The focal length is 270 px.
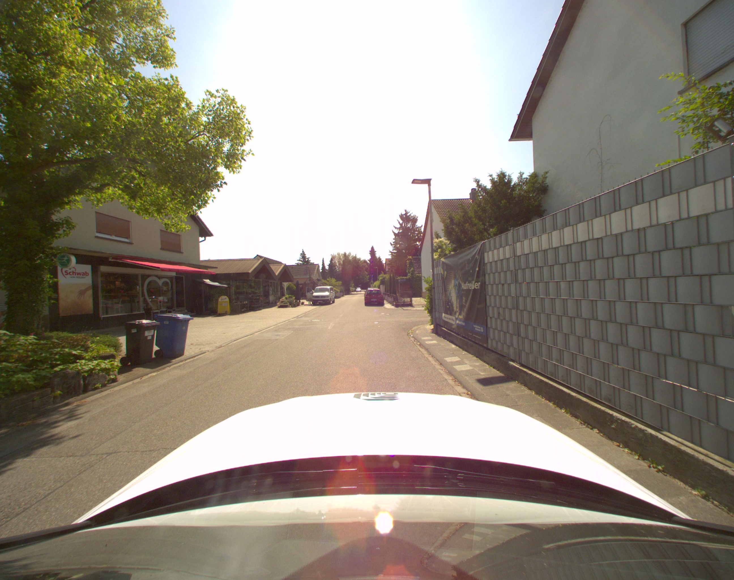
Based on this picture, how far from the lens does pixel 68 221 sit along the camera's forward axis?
715 cm

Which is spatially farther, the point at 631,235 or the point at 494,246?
the point at 494,246

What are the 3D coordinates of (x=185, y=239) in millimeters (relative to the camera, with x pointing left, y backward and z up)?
(13411, -19789, 3454)

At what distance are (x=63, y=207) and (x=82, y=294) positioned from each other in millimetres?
8091

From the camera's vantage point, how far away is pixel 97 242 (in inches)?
528

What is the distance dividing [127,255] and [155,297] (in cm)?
841

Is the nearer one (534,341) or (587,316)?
(587,316)

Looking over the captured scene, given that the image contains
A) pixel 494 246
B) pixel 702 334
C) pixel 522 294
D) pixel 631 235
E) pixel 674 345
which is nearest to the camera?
pixel 702 334

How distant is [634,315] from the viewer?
237 cm

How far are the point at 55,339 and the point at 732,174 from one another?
997cm

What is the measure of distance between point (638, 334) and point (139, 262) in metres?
18.8

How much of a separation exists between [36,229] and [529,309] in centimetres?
1053

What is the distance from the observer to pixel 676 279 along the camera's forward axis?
2035mm

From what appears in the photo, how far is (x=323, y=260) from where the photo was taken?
67.9 m

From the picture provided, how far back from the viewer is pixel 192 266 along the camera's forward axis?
19.6 meters

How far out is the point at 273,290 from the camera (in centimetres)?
3197

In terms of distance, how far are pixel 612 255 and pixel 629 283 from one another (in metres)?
0.30

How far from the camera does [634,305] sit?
2363mm

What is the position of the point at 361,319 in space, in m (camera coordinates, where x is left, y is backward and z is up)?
(0.54, -13.76, -1.55)

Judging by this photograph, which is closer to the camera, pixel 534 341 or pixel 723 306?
pixel 723 306

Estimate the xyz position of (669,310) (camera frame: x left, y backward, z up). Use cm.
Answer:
(-227, -210, -17)

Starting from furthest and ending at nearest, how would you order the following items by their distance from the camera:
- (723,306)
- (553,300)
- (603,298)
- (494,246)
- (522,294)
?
(494,246)
(522,294)
(553,300)
(603,298)
(723,306)

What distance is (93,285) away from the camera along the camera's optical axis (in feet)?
43.3
